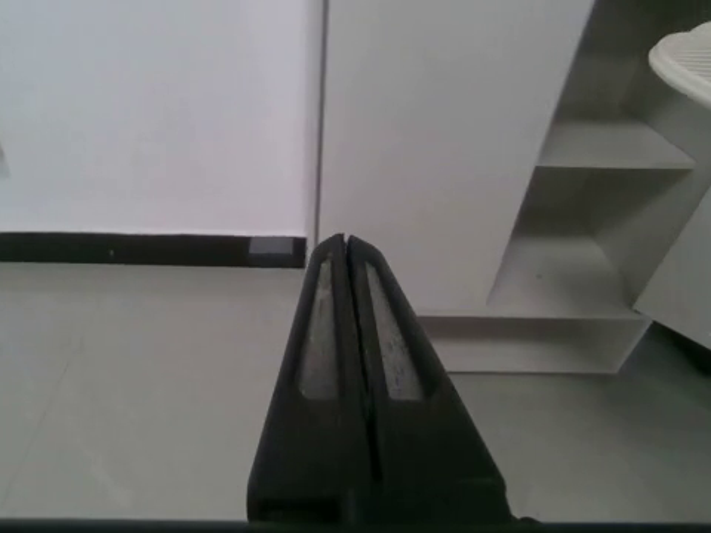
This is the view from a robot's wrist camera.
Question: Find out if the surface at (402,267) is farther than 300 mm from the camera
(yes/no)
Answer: Yes

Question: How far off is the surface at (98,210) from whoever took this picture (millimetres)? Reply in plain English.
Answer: The camera is 759 mm from the surface at (98,210).

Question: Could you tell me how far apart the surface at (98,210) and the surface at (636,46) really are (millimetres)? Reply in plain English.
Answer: It comes to 832 mm.

